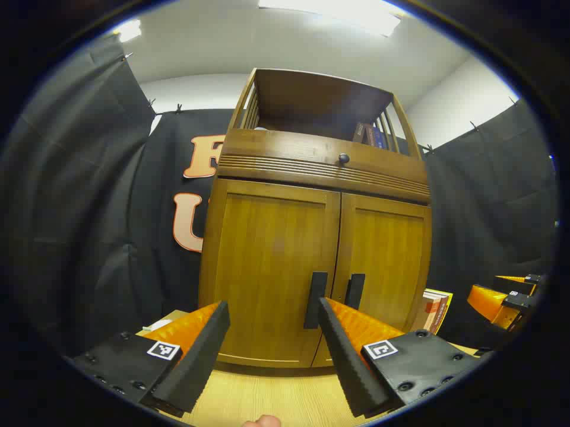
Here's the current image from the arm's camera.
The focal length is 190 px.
Work out which of the small dark knob at [344, 158] and the spot at [423, 137] is closer to the camera.
small dark knob at [344, 158]

closer one? the spot at [223, 137] / the shoe cabinet at [310, 237]
shoe cabinet at [310, 237]

Estimate the distance between the camera and the spot at [376, 192]. Measure in mm. Number only.
416

Which sits closer to the camera, the spot at [184, 108] or the spot at [361, 188], in this frame?
spot at [361, 188]

How much deeper does the spot at [173, 249] sit in the image than the spot at [253, 159]? Measure in mm. Number only.
413

Quick check: how far is the shoe cabinet at [310, 237] from the small dark knob at [344, 158]? Measure in mm. Number only.
214

